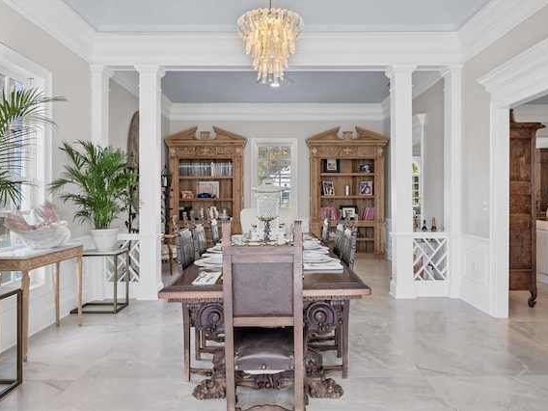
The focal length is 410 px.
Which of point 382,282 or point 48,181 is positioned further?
point 382,282

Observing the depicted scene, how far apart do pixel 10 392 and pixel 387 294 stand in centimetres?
394

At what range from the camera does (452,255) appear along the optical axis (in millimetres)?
4935

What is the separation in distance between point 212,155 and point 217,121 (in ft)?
2.62

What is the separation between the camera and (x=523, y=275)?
467 centimetres

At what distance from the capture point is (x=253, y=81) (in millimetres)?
6437

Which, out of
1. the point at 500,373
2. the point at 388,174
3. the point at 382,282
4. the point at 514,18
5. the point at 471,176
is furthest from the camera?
the point at 388,174

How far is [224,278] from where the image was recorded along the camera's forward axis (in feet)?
6.24

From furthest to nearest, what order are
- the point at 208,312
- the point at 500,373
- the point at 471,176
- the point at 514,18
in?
1. the point at 471,176
2. the point at 514,18
3. the point at 500,373
4. the point at 208,312

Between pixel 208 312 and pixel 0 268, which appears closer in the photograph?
pixel 208 312

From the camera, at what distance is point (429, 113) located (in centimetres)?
614

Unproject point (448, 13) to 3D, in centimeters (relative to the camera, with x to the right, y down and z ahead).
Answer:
(190, -210, 453)

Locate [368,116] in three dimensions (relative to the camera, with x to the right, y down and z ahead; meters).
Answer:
(1.83, -1.74, 8.09)

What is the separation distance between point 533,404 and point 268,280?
178 centimetres

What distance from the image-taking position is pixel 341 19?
461cm

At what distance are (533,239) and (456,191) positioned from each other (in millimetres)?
958

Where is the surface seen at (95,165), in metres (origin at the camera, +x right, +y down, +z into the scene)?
(-1.83, -0.41, 4.27)

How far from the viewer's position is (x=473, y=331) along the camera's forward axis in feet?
12.1

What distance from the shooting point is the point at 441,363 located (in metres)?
2.98

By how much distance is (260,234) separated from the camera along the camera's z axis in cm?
350

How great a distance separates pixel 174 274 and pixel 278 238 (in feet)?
11.7

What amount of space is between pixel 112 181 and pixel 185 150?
340 centimetres

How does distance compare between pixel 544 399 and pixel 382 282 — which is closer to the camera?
pixel 544 399
